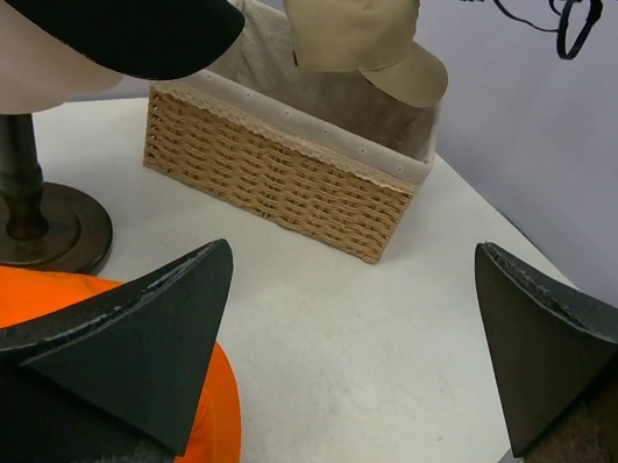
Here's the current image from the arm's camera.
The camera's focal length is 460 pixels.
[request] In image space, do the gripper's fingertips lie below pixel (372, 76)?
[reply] Yes.
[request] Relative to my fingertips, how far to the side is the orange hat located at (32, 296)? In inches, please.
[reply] 5.7 inches left, more or less.
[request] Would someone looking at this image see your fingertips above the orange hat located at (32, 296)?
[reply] Yes.
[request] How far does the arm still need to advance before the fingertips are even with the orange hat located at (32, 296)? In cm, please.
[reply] Still 1.0 centimeters.
